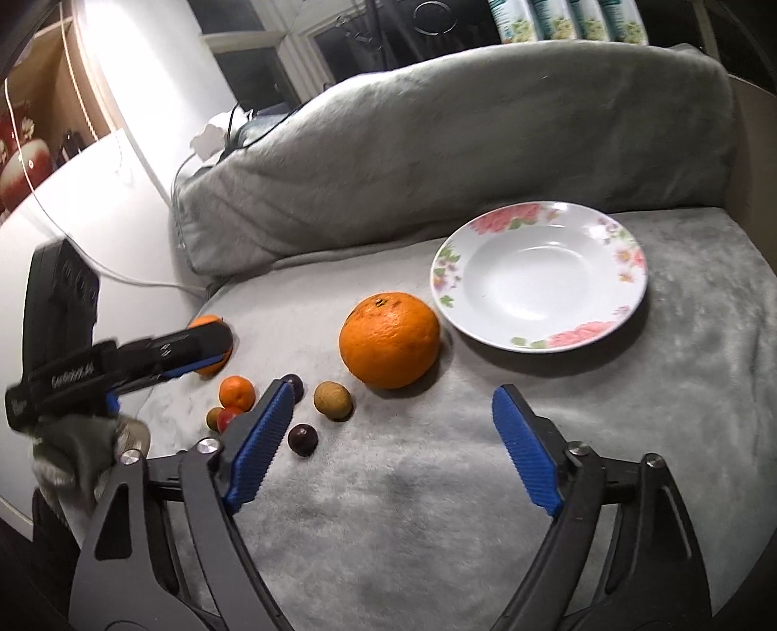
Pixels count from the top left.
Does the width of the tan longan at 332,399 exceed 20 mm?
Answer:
yes
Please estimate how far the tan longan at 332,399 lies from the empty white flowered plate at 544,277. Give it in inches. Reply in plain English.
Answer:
A straight line from the tan longan at 332,399 to the empty white flowered plate at 544,277 would be 7.8 in long.
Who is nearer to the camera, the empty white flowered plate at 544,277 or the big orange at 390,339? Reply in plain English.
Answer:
Of the empty white flowered plate at 544,277 and the big orange at 390,339, the shallower in depth is the big orange.
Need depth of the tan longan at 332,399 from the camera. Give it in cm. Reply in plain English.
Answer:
From the lens, the tan longan at 332,399 is about 20.7 cm away.
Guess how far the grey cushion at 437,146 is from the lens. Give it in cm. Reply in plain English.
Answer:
Measured from the camera, the grey cushion at 437,146 is 25.7 cm away.
